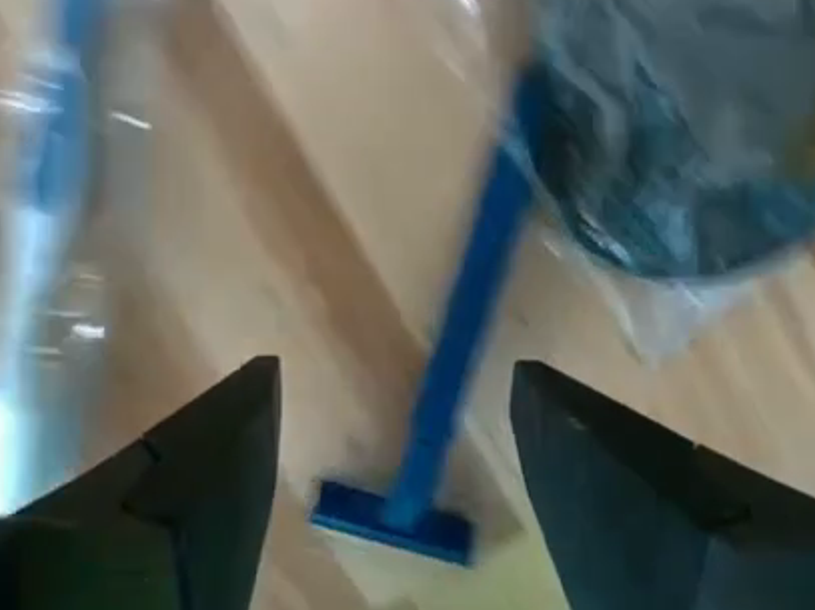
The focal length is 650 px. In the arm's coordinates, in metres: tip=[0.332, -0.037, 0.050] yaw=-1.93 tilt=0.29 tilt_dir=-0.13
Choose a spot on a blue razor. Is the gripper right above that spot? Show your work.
Blue razor: at (441, 403)
Going straight down, the gripper lands at: (397, 357)
Error right in the image: about 0.010 m
Error up in the image: about -0.010 m
Image right, in the arm's axes = (cos(yaw), sin(yaw)) = (cos(-1.93), sin(-1.93)) = (-0.352, -0.936)
Image up, in the arm's axes = (-sin(yaw), cos(yaw)) = (0.936, -0.352)
Move = error right * image right + error up * image up = 0.010 * (-0.352, -0.936) + (-0.010) * (0.936, -0.352) = (-0.013, -0.006) m
Goal = tip + move = (0.332, -0.037) + (-0.013, -0.006) = (0.319, -0.043) m
Distance to move = sqrt((-0.013)^2 + (-0.006)^2) = 0.014 m
Lined up (within 0.02 m)? 0.014 < 0.02, so yes
